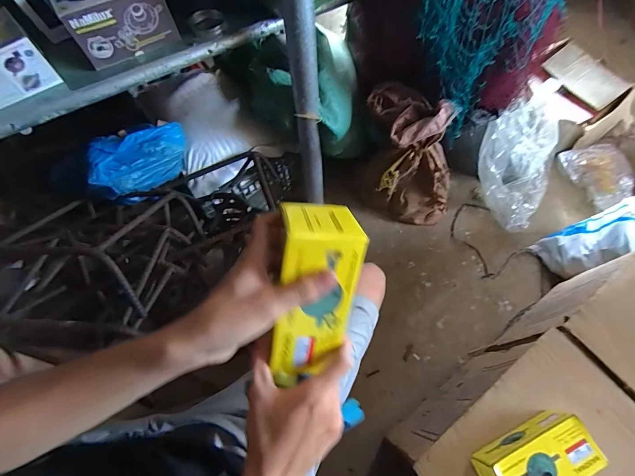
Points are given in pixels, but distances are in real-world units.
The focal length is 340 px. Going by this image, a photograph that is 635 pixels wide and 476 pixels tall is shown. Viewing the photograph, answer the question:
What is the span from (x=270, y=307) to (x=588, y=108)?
1.648 meters

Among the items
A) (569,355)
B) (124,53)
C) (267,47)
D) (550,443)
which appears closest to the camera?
(550,443)

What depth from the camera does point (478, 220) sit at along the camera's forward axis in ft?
3.990

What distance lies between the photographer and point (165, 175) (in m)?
0.884

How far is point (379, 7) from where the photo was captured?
2.638 feet

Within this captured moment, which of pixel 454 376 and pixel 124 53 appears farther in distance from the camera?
pixel 454 376

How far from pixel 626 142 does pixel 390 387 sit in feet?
4.660

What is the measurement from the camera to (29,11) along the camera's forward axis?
25.72 inches

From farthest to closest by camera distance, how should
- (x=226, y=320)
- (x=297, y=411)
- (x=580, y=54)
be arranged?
(x=580, y=54) → (x=297, y=411) → (x=226, y=320)

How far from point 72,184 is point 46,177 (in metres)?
0.076

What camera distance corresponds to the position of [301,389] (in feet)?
1.074

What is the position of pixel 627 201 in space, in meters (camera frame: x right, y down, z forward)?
(0.913, -0.108, 0.941)

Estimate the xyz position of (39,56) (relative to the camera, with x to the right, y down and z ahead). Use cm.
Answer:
(-47.8, -31.6, 61.5)

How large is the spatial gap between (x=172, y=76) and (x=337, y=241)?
1.013m

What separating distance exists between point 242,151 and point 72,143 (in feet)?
2.057

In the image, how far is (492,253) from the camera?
45.45 inches

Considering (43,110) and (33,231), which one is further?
(33,231)

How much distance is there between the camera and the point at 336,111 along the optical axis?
868mm

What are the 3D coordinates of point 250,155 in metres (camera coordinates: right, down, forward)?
(-0.176, -0.225, 0.930)

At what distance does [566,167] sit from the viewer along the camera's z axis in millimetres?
1234

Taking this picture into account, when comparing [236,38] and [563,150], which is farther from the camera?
[563,150]

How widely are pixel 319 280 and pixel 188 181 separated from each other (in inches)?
30.10

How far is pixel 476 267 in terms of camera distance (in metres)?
1.140
